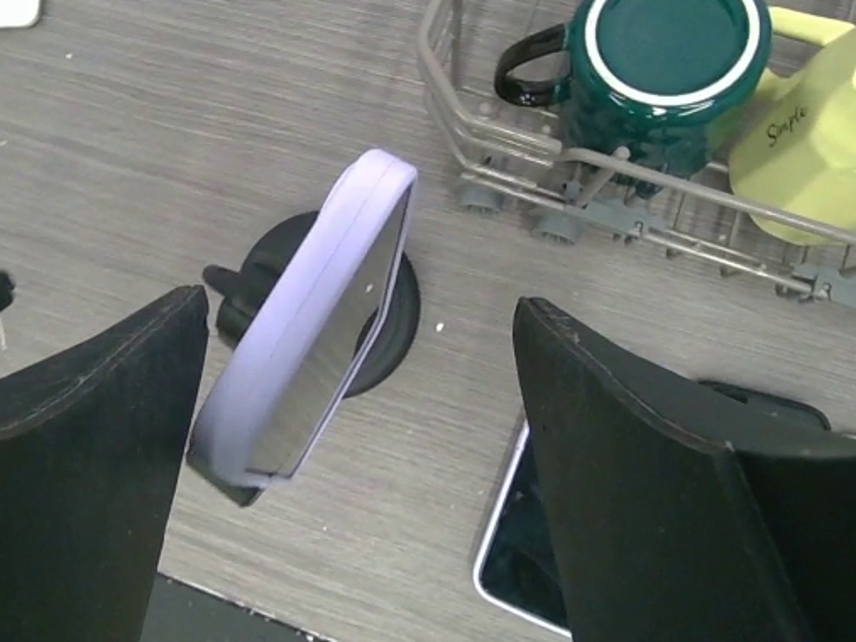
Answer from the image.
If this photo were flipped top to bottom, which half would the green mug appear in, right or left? right
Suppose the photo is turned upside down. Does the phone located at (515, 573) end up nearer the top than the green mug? yes
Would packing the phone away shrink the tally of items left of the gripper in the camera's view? no
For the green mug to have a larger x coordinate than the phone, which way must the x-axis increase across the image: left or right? right
